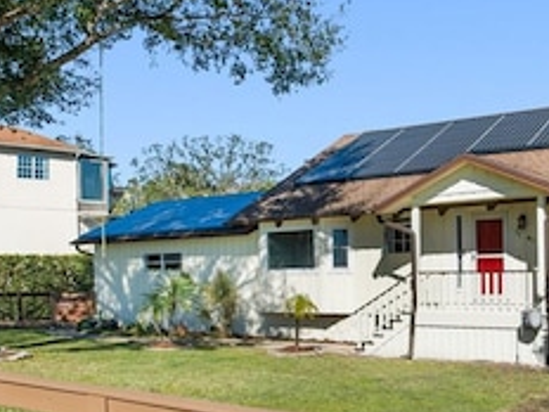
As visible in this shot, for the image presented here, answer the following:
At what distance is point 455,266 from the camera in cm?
1638

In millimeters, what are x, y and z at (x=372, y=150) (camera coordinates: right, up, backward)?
(2602, 1411, -20563)

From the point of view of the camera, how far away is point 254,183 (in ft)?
154

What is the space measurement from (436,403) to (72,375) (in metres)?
5.71

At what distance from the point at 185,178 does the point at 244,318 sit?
2873 cm

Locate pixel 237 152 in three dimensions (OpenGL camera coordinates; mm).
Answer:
(-2039, 3058, -47672)

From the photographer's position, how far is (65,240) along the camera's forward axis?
32017 mm

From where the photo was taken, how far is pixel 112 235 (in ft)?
73.8

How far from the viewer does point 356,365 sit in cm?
1331

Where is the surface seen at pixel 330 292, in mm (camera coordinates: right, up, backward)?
(1278, -1956, -17534)

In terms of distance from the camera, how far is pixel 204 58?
51.1ft

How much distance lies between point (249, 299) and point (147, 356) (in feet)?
15.7

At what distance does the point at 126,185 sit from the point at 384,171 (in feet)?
112

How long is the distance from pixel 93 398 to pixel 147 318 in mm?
17487

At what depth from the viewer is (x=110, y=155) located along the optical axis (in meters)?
36.3

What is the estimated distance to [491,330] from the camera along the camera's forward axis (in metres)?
14.1

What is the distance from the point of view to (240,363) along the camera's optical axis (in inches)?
537

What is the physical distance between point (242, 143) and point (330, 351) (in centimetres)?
3290
